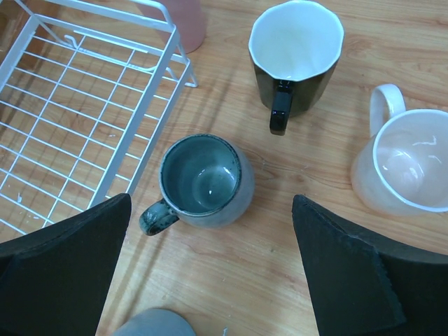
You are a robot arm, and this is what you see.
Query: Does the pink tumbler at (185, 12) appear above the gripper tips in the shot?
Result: Yes
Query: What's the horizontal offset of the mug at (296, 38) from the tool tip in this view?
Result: Right by 0.085 metres
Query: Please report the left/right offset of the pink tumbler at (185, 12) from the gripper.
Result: Left by 0.036 metres
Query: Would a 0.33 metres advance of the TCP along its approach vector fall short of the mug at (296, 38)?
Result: No
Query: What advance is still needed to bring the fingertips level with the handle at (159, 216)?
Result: Around 0.051 metres
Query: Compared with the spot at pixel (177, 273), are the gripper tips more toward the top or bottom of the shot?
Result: Top
